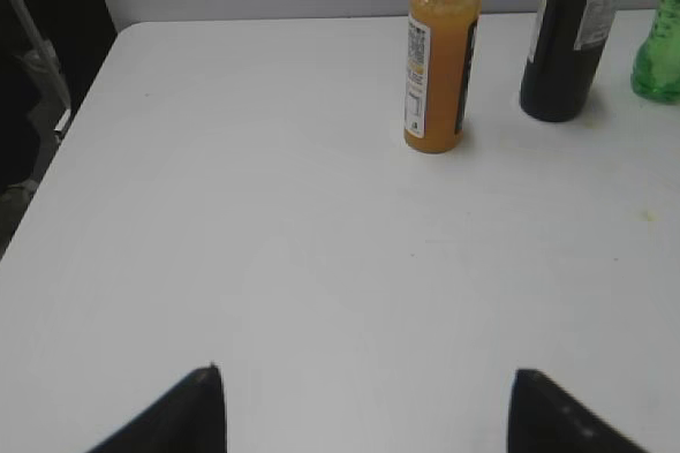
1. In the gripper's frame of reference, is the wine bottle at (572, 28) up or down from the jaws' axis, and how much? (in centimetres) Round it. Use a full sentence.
In the tool frame, the vertical correction needed to align with the wine bottle at (572, 28) is 8 cm up.
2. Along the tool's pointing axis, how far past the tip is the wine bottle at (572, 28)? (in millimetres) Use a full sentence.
Counting only the direction the gripper points, the wine bottle at (572, 28) is ahead of the jaw tips by 387 mm.
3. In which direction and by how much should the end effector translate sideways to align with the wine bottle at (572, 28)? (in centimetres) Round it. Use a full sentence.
Relative to the jaws, the side-to-side position of the wine bottle at (572, 28) is 17 cm right.
